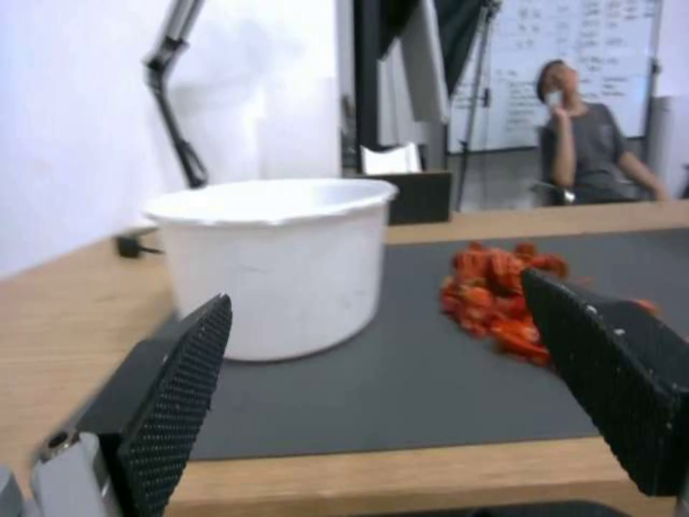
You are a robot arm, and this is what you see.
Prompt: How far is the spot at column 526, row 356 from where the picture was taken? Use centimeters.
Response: 25.3

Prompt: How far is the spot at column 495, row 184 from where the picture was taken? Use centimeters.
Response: 290.7

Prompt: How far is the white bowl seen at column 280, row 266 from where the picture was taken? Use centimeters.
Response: 23.8

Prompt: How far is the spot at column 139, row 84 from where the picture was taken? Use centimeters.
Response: 73.0

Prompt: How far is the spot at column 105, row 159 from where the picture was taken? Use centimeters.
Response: 75.8

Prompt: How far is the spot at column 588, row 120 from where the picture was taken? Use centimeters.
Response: 206.0

